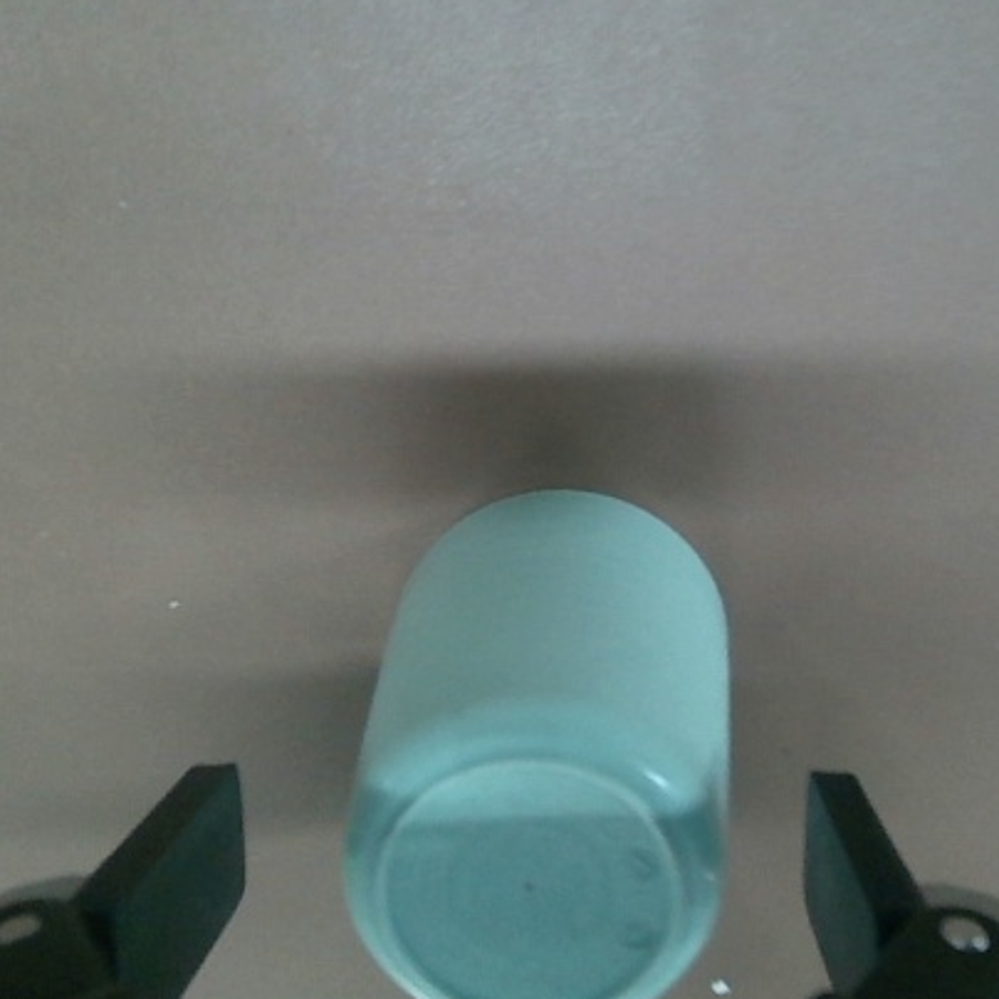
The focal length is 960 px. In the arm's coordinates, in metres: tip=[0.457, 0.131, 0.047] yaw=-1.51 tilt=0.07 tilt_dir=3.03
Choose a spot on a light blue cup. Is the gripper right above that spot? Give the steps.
Light blue cup: pixel (532, 869)
Where the gripper would land: (534, 794)
Gap right in the picture ≈ 0.002 m
Gap up in the picture ≈ 0.008 m (measured parallel to the ground, though from here the point appears below the landing spot)
Picture right, in the arm's axes = (cos(yaw), sin(yaw)) = (cos(-1.51), sin(-1.51)) = (0.061, -0.998)
Picture up, in the arm's axes = (-sin(yaw), cos(yaw)) = (0.998, 0.061)
Move = gap right × picture right + gap up × picture up = 0.002 × (0.061, -0.998) + 0.008 × (0.998, 0.061) = (0.008, -0.002) m
New position = tip + move = (0.457, 0.131) + (0.008, -0.002) = (0.465, 0.129) m
Distance to move = √(0.008² + (-0.002)²) = 0.008 m
Lined up (within 0.02 m)? 0.008 < 0.02, so yes
